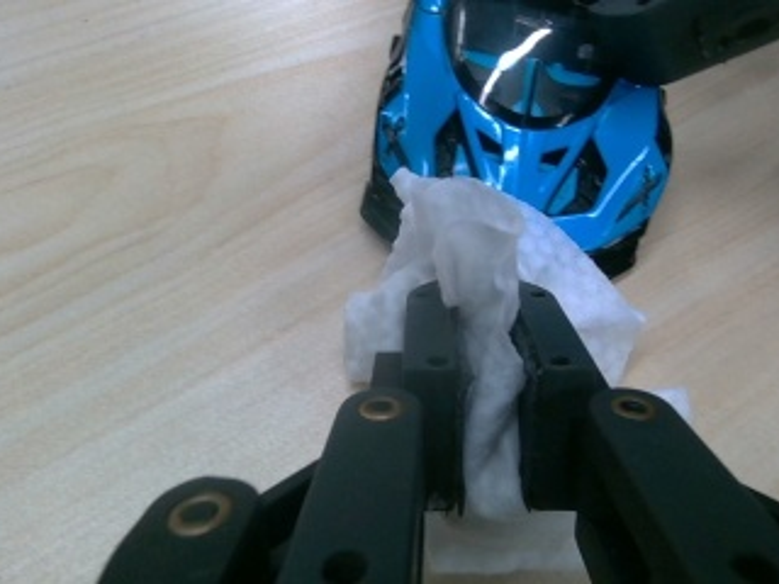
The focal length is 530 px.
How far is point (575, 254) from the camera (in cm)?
10.5
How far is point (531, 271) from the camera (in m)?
0.09
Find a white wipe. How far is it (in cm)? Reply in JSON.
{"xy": [478, 244], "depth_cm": 8.4}
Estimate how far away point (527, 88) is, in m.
0.12
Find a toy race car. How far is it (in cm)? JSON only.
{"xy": [502, 113], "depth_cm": 12.0}
